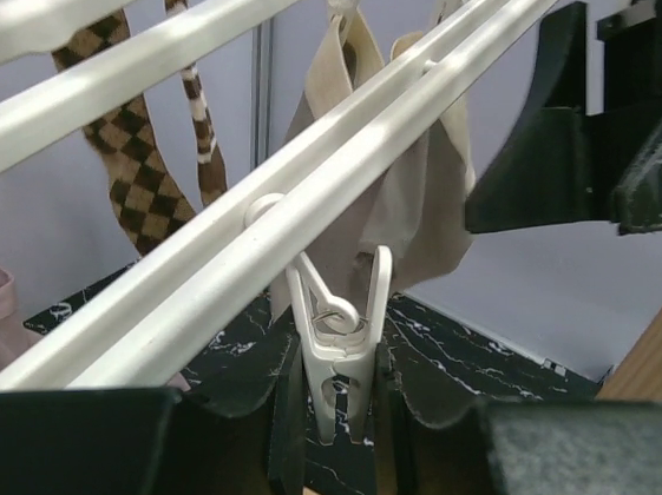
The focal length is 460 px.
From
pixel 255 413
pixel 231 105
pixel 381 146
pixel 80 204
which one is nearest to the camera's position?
pixel 255 413

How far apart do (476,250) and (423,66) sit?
660 mm

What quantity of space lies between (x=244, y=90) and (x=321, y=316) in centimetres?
79.8

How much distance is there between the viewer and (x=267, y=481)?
0.060 metres

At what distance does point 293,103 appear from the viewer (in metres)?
0.841

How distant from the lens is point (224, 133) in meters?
0.845

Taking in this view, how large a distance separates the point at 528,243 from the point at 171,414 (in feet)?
2.416

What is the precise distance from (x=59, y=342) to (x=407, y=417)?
0.193 ft

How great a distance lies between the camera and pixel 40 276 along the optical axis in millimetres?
658

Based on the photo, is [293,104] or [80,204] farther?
[293,104]

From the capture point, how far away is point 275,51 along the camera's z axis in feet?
2.655

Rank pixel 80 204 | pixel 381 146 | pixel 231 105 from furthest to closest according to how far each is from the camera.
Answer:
pixel 231 105 > pixel 80 204 > pixel 381 146

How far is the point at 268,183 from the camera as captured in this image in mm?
100

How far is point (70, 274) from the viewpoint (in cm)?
69.6

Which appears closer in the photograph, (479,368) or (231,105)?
(479,368)

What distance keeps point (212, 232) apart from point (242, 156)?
85.5cm

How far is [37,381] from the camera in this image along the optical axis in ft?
0.246

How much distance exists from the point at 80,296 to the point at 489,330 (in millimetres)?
648

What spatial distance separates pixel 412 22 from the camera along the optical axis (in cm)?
66.3

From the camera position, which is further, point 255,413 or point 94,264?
point 94,264

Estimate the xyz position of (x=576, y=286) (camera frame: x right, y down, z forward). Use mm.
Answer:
(378, 61, 689)

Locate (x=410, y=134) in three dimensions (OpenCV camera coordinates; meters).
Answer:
(0.019, -0.027, 0.112)

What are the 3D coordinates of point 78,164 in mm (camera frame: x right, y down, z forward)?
(-342, -113, 636)
